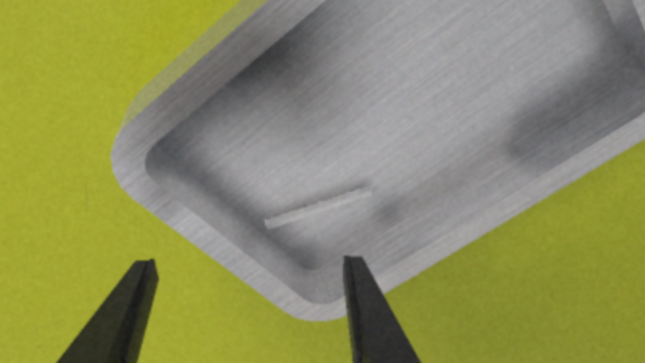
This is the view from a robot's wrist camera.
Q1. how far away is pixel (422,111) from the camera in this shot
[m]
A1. 0.133 m

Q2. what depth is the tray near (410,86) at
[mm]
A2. 129 mm

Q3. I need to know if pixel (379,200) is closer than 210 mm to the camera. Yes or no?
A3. yes

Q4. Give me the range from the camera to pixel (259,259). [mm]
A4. 140 mm

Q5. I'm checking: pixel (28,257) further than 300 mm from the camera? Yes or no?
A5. no

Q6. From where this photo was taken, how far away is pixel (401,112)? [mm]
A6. 133 mm

